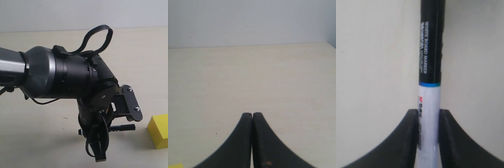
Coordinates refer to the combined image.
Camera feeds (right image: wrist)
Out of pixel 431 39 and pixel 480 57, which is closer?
pixel 431 39

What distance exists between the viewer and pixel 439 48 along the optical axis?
93mm

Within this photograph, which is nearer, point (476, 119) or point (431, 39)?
point (431, 39)

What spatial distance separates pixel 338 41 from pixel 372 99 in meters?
0.06

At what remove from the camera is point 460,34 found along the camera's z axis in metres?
0.13

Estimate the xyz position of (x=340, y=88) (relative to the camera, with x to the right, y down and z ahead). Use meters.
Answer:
(-0.073, 0.004, 0.164)

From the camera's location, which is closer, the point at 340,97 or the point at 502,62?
the point at 502,62

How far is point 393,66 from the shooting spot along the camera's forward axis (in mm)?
147

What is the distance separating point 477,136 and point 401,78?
0.09 m

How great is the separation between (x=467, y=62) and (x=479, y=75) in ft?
0.05

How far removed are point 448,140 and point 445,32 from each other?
0.270 ft

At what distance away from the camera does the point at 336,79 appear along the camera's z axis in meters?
0.16

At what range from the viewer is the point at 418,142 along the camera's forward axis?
0.11m

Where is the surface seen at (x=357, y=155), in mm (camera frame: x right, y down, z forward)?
(-65, 74, 187)

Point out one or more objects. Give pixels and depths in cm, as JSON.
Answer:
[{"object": "marker", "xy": [430, 70], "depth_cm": 9.5}]

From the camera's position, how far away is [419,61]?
0.324ft

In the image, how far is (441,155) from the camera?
0.334 ft

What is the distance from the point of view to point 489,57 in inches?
5.14
